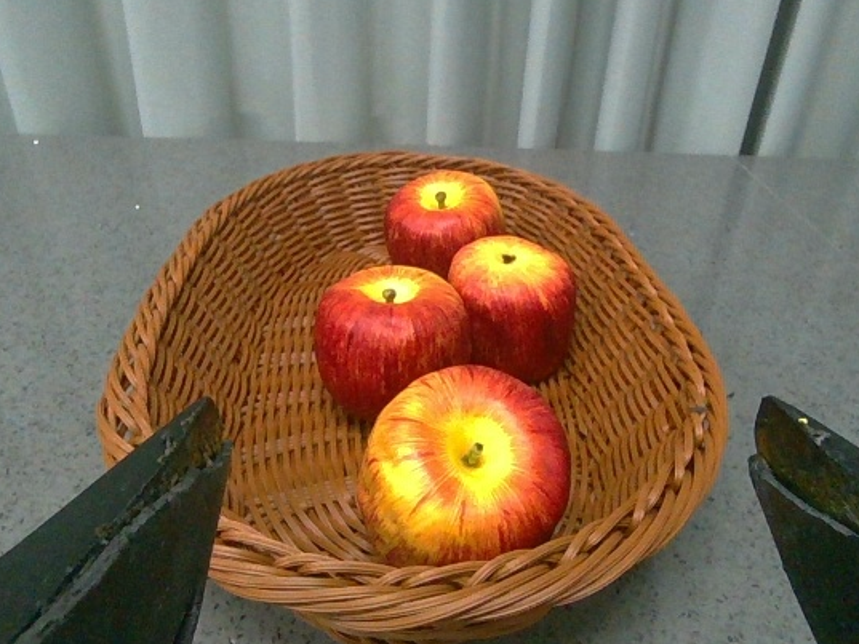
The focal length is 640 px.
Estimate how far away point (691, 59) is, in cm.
66.4
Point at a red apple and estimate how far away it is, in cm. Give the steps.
Pixel: (447, 208)
Endpoints: (391, 257), (487, 182)
Apparent span = sqrt((487 - 391)**2 + (257 - 182)**2) = 122 px
Real span ~ 7.1 cm
Depth = focal length * real span / apparent span = 640 * 7.1 / 122 = 37.2 cm
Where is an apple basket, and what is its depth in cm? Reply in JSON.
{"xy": [219, 331], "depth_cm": 32.1}
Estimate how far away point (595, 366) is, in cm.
31.2
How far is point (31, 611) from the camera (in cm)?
6.0
